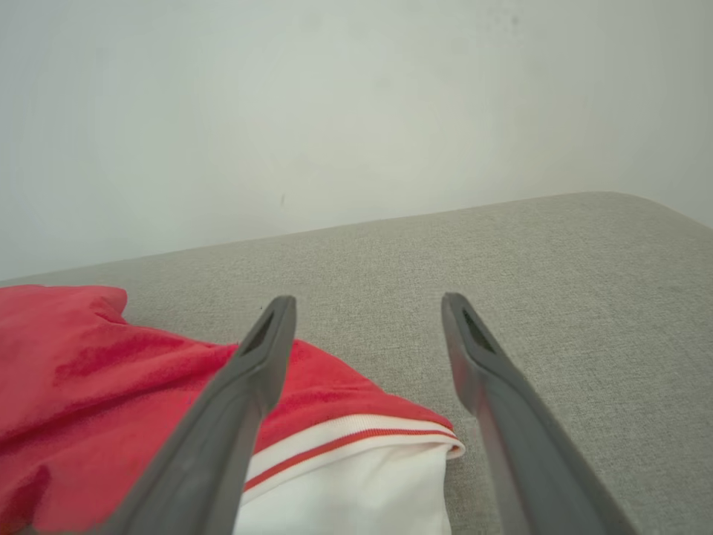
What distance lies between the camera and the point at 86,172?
0.617 m

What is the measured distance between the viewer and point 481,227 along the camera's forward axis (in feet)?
1.291

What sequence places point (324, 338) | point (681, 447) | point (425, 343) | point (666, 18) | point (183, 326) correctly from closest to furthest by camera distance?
point (681, 447) < point (425, 343) < point (324, 338) < point (183, 326) < point (666, 18)

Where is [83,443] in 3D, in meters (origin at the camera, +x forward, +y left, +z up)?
(0.185, 0.141, -0.091)

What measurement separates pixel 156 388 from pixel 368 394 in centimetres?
12.3

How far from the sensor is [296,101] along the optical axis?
56.3cm

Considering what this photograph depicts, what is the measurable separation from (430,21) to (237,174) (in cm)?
36.2

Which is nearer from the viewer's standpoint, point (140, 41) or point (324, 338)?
point (324, 338)

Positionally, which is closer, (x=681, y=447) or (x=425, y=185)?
(x=681, y=447)

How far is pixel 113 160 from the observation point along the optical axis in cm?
60.8

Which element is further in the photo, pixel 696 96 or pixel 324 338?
pixel 696 96

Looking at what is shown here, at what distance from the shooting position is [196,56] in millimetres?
542

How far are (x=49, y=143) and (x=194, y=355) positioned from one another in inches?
23.48

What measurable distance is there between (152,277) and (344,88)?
1.218 ft

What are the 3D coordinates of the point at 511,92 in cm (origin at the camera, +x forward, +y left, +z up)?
(54.4, -23.1, 26.1)

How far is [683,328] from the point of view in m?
0.214

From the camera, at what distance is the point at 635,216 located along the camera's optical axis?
1.201 ft

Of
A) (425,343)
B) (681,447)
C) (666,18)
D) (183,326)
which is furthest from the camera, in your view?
(666,18)

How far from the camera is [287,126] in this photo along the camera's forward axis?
57.9 cm

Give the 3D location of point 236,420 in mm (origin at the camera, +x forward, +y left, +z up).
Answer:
(72, 24, -30)

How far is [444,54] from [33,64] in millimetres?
591

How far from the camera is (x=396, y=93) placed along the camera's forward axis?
55.3 cm

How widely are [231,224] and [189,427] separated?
61.7cm
